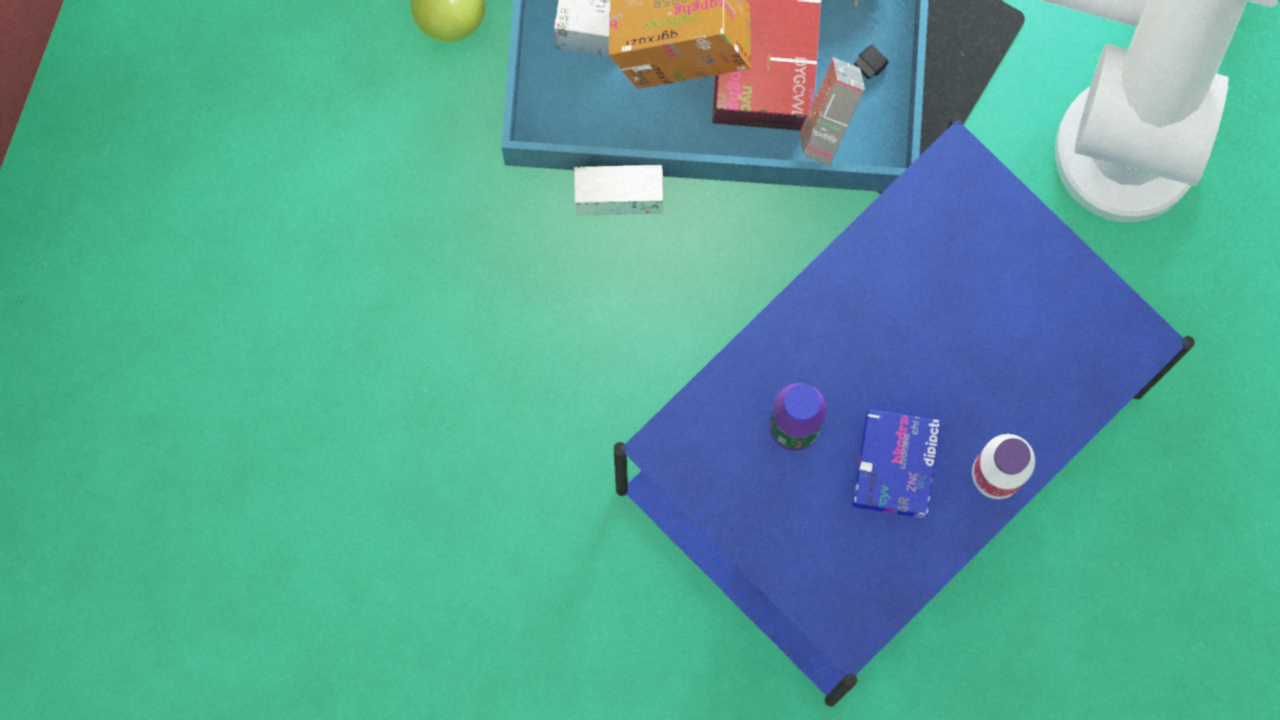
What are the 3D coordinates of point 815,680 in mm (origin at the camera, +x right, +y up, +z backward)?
(167, -305, -2944)

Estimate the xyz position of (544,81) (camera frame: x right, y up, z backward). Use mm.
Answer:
(-94, 275, -3048)

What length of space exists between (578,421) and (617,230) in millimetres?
193

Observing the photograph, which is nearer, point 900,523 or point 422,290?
point 900,523

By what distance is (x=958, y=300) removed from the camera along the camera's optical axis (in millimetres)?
2727

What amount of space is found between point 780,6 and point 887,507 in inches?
22.78

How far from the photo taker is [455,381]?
118.19 inches

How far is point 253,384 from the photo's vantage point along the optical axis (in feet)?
9.848

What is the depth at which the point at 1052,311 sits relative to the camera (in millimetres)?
2725

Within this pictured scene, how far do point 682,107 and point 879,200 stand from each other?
0.362m

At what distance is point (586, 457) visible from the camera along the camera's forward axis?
2989 mm

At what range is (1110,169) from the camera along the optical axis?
2.971 meters

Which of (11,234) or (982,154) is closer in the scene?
(982,154)

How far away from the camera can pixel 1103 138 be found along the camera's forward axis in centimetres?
285.8

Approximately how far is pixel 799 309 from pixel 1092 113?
0.352 metres

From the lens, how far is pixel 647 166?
297.6 centimetres
